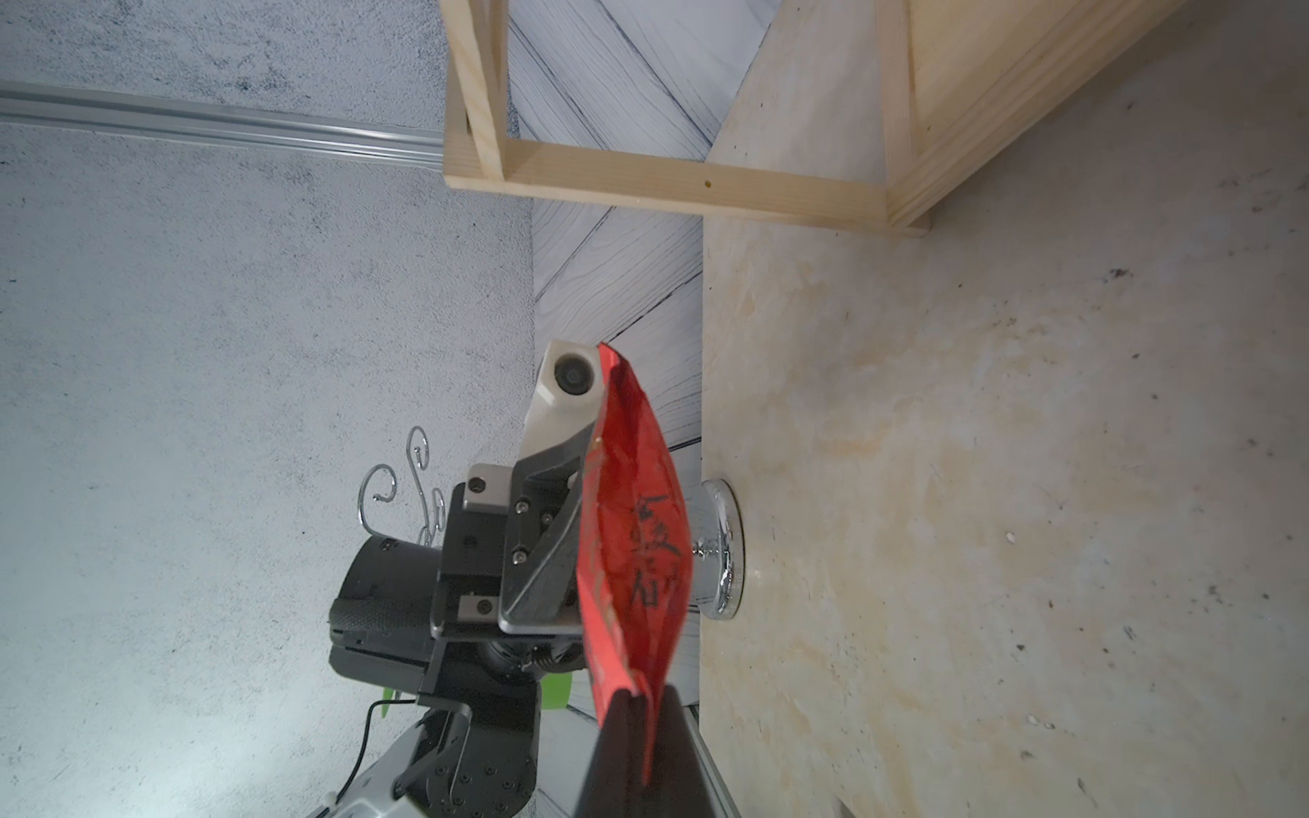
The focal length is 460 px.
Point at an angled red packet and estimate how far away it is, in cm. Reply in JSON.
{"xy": [634, 543], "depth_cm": 9.9}
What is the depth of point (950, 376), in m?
0.212
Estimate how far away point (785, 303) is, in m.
0.371
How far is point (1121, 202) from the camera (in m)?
0.147
